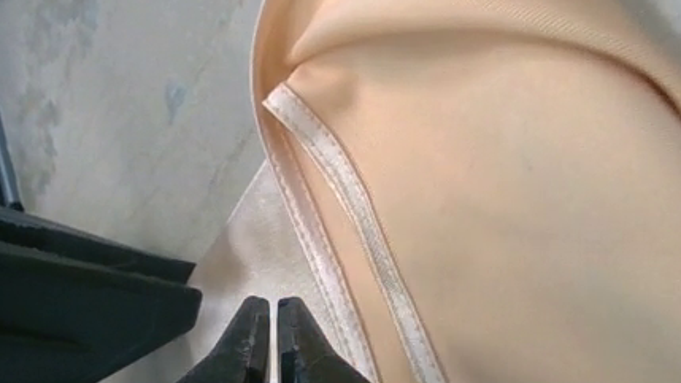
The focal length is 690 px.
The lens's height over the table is 127 millimetres.
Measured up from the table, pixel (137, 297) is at 43 millimetres.
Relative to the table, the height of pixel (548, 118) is 0 millimetres.
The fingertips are 40 millimetres off the table.
